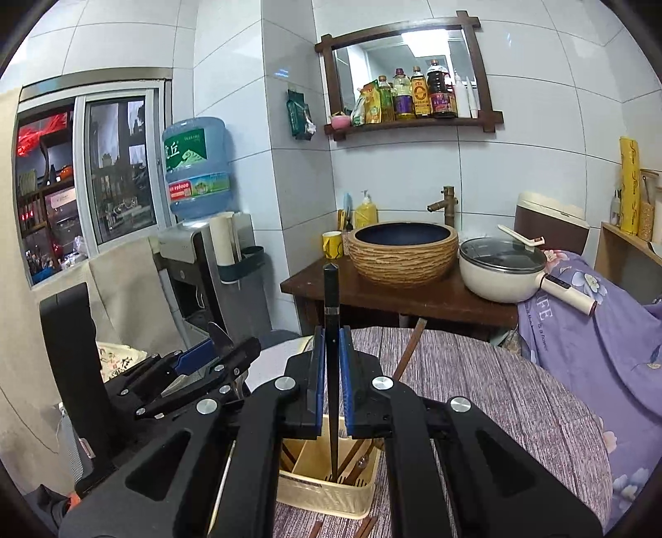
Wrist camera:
[request] how far away is the surface at (416, 117) from the camera in this shot
(in centimeters)
[reply] 81.4
[request] checking depth order, the surface at (315, 90) or the surface at (195, 157) nearer the camera?
[reply] surface at (195, 157)
[request] Along the viewing direction, how far away is the surface at (231, 187) (centimeters)?
[reply] 96.5
[request] Please report the distance between the lens and the surface at (458, 378). (in centimeters)
[reply] 39.5
[request] what is distance between the surface at (195, 157) and the surface at (315, 90)
(in centimeters)
[reply] 62.4
[request] camera to the surface at (448, 208) distance pls
(in centimeters)
[reply] 87.6
